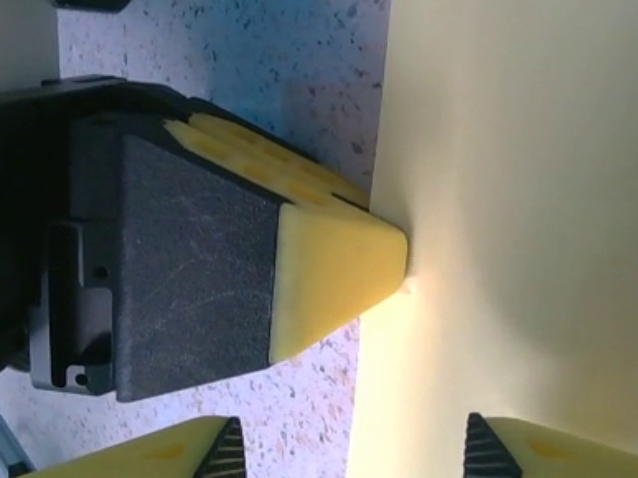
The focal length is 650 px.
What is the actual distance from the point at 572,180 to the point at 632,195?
0.46 inches

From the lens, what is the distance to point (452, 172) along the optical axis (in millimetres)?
145

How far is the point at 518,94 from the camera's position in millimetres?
128

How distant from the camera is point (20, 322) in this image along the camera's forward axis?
0.14 metres

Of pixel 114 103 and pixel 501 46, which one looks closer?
pixel 501 46

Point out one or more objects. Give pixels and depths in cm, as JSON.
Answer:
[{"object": "paper", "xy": [591, 137], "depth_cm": 11.7}]

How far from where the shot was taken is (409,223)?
15.8 cm

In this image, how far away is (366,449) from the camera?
0.18m

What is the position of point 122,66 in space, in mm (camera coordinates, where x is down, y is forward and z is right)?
(-73, 273, -83)

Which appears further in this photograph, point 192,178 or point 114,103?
point 114,103

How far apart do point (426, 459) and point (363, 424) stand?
0.073 feet

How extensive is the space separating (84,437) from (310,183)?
0.990 feet

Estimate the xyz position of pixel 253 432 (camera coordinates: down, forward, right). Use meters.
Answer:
(0.069, 0.234, -0.023)

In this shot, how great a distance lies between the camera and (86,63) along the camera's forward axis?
0.30 m

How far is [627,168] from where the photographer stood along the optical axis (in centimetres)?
11.3

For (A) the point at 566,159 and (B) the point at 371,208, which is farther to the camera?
(B) the point at 371,208

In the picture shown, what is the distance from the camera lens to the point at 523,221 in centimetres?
13.2

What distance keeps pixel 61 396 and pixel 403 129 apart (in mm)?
338
